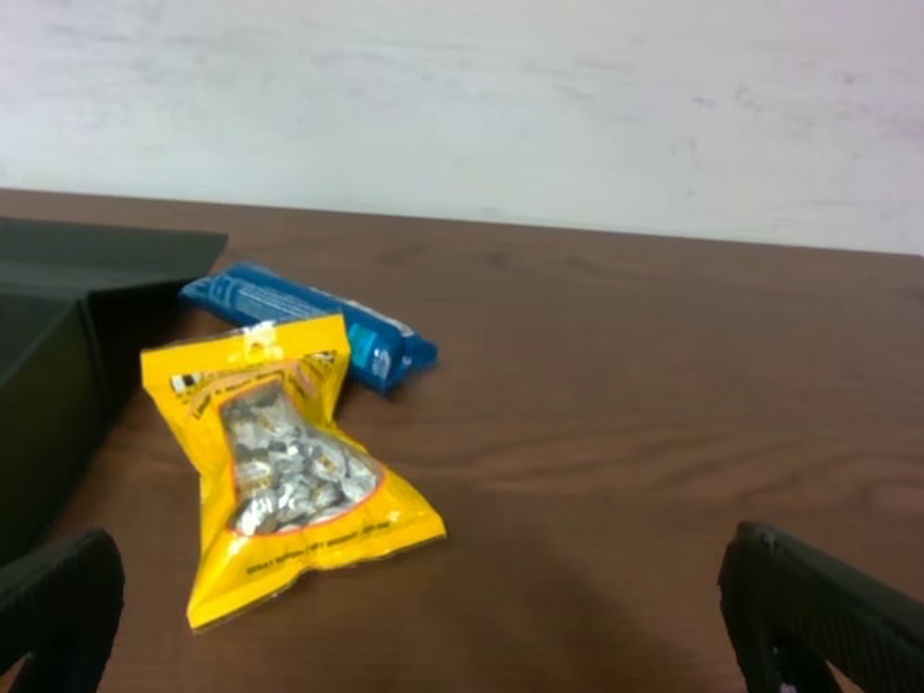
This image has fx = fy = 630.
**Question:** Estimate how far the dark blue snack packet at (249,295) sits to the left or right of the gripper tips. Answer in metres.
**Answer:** left: 0.110

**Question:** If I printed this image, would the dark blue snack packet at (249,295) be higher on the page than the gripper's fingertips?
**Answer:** yes

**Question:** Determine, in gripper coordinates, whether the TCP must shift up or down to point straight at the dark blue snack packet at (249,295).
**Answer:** down

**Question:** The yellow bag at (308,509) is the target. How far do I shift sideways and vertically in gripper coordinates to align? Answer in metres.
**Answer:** left: 0.047, down: 0.105

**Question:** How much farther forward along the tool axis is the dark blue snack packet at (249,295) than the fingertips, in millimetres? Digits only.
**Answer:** 308

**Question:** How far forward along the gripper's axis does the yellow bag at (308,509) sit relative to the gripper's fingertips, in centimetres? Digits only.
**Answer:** 14.3

